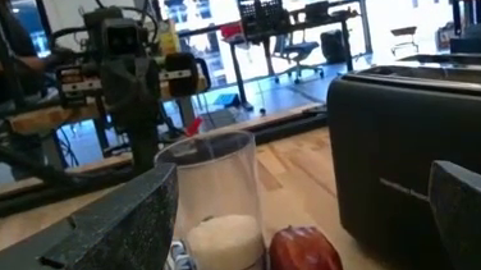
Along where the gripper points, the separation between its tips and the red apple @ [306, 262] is 7 inches.
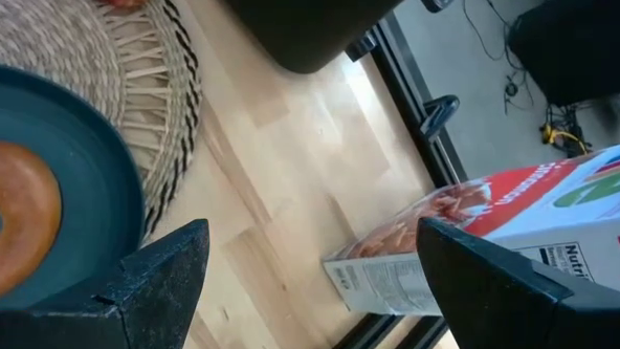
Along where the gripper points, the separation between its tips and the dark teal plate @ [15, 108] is 6 inches.
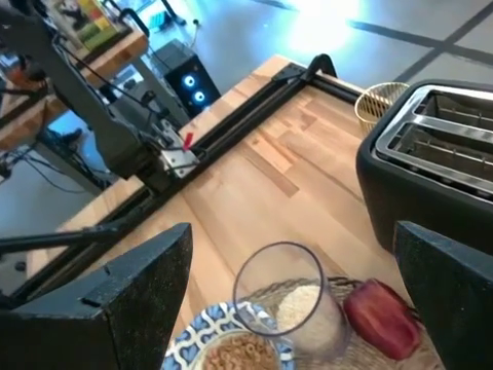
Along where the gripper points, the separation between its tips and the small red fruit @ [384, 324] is 6 inches.
